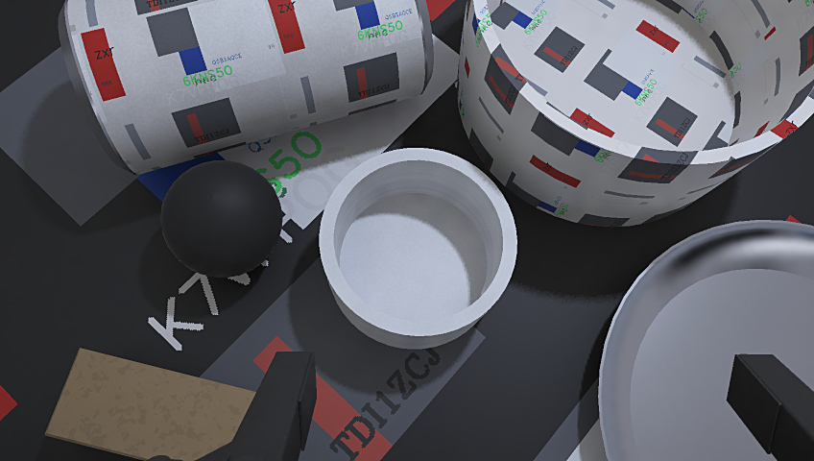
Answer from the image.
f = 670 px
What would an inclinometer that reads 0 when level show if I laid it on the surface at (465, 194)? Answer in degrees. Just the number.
88
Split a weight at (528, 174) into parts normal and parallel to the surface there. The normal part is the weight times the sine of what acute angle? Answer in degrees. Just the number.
3
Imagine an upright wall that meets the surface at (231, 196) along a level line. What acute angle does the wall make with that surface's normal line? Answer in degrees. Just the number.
22
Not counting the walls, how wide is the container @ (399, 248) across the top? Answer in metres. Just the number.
0.06
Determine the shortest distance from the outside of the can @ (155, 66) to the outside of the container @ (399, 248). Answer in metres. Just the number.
0.02
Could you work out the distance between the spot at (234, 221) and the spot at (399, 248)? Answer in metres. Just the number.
0.07
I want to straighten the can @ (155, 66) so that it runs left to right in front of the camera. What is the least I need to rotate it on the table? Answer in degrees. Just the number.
19
